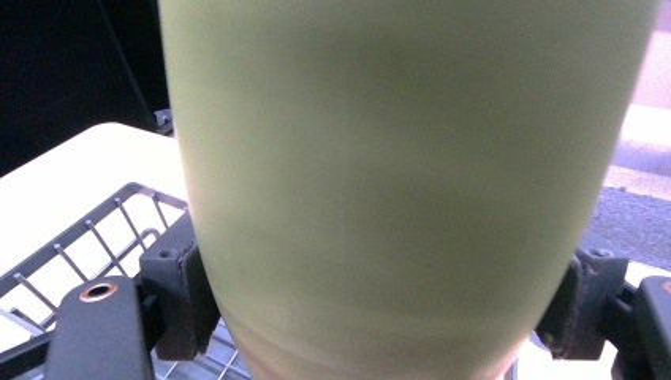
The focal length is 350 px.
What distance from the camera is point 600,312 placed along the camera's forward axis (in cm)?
6.9

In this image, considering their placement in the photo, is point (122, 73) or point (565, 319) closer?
point (565, 319)

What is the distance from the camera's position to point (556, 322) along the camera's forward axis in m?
0.073

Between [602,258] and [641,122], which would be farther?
[641,122]

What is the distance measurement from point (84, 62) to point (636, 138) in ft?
6.583

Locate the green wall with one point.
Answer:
[404,159]

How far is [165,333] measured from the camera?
7.5 centimetres

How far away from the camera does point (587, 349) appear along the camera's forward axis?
0.072 metres

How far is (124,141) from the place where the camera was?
438 millimetres

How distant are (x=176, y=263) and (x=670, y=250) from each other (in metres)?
1.557

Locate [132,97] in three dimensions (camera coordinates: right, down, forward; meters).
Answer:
(-0.741, -0.337, 1.250)

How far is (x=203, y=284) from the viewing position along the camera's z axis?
77mm

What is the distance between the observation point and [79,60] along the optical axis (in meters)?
1.042

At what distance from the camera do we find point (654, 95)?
126.1 cm

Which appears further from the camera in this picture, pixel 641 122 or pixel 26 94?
pixel 641 122

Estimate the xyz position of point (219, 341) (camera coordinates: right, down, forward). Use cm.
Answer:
(-7.6, 9.9, 22.5)

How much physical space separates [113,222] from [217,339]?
0.188 metres

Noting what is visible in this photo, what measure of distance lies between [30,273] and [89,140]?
32.5 centimetres
